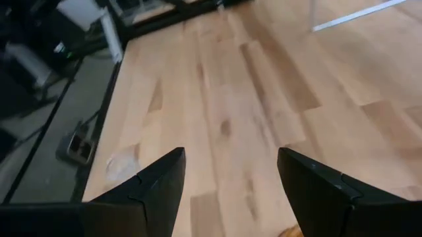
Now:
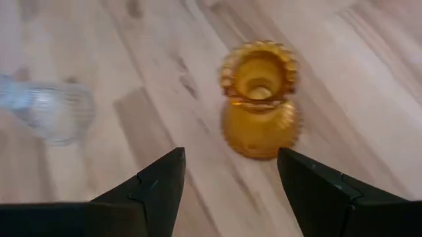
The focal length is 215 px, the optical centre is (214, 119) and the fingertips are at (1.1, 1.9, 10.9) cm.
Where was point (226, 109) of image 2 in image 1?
[280, 236]
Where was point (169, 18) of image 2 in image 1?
[249, 141]
